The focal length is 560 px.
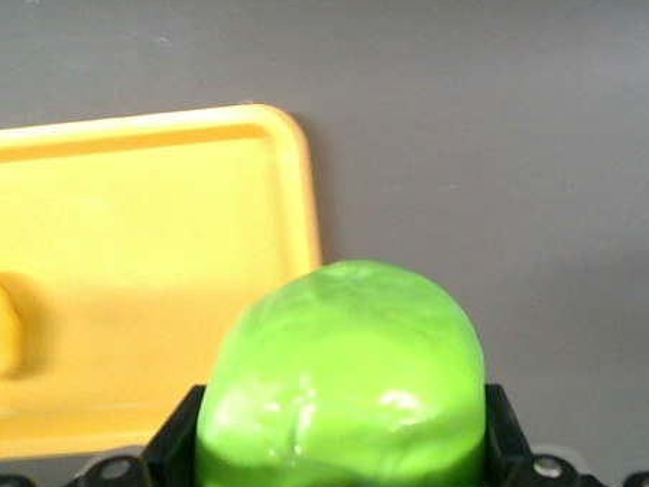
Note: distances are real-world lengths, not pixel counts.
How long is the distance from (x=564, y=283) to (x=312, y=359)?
0.368 m

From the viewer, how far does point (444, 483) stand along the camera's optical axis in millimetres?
126

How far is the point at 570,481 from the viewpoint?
10.5 cm

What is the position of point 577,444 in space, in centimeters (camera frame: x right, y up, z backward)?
(21.6, -17.1, -46.5)

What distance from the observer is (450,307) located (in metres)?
0.150

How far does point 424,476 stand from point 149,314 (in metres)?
0.390

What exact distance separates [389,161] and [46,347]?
1.070 ft

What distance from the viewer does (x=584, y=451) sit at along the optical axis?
0.466m

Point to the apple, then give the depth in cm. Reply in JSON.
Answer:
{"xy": [338, 418], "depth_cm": 12.4}

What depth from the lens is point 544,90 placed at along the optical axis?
413 millimetres

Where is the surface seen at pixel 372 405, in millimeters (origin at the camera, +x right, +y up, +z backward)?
(11, -35, -123)

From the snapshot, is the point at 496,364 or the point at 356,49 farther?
the point at 496,364

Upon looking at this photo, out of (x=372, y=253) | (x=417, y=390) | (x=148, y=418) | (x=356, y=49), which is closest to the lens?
(x=417, y=390)

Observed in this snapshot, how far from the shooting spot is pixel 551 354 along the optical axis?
17.82 inches

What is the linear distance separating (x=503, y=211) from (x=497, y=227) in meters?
0.014

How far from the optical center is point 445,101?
0.422 metres

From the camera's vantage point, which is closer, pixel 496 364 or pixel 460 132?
pixel 460 132

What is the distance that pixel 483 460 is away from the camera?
0.440ft
